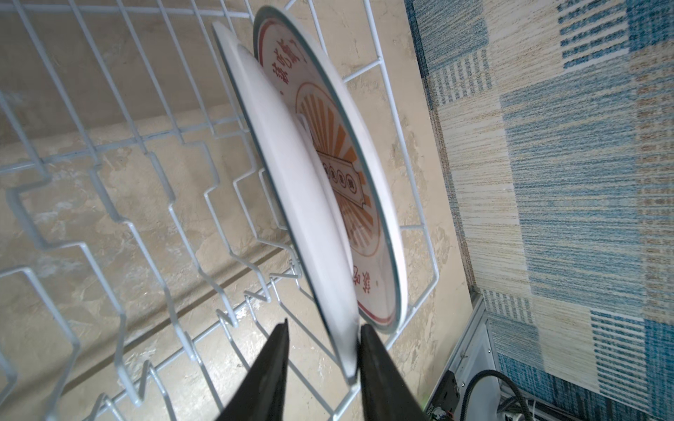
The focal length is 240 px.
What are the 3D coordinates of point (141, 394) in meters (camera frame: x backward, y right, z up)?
(-0.180, -0.141, -0.136)

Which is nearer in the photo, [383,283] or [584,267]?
[383,283]

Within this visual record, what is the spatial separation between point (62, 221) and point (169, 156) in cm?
7.7

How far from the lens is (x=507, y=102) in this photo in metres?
0.420

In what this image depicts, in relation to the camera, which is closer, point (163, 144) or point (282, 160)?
point (282, 160)

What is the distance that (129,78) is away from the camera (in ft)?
0.591

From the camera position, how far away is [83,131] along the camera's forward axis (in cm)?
16.4

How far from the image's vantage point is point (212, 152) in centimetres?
21.7

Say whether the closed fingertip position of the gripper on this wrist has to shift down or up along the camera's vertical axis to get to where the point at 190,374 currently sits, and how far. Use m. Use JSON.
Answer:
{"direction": "down", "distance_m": 0.086}

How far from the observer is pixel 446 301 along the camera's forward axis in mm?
486

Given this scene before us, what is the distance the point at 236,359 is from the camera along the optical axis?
22.5 centimetres

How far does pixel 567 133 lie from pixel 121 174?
1.920 ft

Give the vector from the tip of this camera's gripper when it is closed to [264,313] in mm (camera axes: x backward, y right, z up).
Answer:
(-148, -64, -54)

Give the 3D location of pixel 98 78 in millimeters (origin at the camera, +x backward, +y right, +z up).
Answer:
(-169, -164, 85)

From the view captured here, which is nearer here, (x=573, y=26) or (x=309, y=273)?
(x=309, y=273)

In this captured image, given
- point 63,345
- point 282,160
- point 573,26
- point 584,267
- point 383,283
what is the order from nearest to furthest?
point 282,160
point 383,283
point 63,345
point 573,26
point 584,267

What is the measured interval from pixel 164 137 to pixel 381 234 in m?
0.196

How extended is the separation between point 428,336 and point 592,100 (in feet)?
1.432

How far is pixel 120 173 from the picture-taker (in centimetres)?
17.7

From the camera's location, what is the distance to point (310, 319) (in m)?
0.278

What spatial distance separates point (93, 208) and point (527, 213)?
2.071 ft

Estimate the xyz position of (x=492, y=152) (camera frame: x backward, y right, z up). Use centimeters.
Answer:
(-46.4, 32.9, 9.7)

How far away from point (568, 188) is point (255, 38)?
1.755ft

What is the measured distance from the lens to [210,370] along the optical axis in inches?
8.32

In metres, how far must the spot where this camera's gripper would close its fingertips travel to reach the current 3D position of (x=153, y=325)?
0.169

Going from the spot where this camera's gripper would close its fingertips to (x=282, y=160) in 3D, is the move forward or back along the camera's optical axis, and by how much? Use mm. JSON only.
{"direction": "back", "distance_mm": 24}

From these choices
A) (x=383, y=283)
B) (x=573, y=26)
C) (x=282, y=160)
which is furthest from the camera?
(x=573, y=26)
